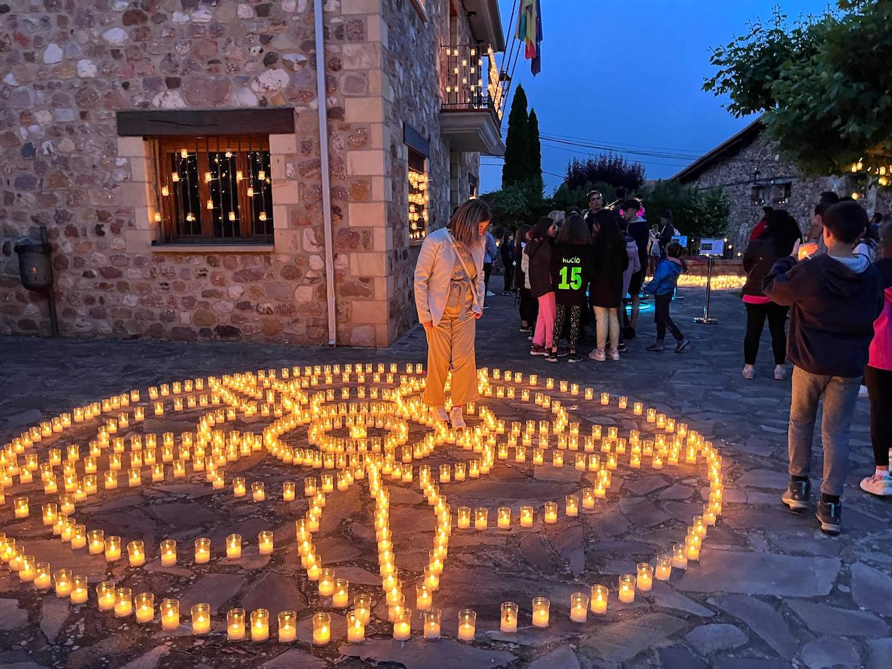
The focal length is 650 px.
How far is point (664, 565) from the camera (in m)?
3.303
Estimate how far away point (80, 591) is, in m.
3.096
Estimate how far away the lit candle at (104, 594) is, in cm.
303.5
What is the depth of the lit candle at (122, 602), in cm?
298.0
